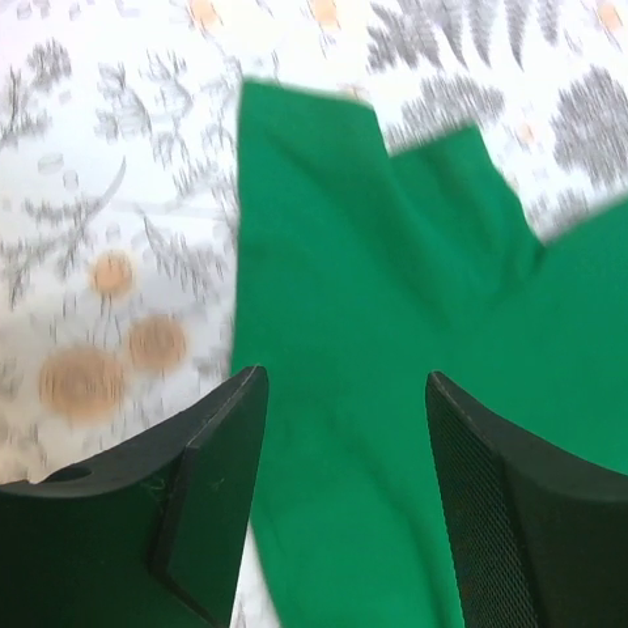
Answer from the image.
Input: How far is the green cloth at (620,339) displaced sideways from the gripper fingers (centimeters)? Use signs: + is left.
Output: -15.6
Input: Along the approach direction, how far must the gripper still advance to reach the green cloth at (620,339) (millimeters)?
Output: 95
